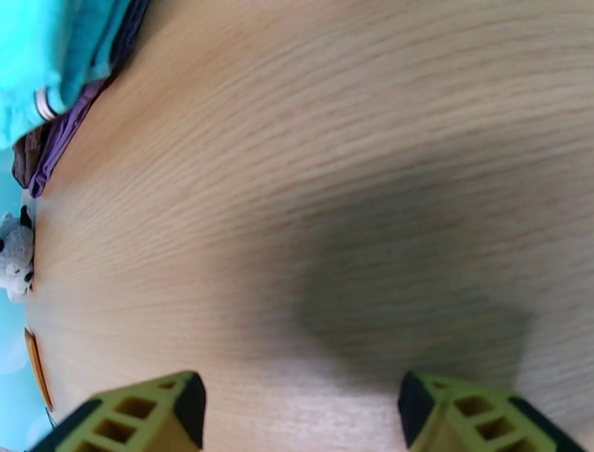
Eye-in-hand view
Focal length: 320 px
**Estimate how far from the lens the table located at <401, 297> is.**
9.4cm.

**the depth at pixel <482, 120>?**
8.2cm.

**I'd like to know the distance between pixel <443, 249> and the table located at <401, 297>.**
2.0cm.

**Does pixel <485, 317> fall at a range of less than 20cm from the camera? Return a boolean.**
True

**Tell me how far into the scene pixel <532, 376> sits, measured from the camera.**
7.0cm.

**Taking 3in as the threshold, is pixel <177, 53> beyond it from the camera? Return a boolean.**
True

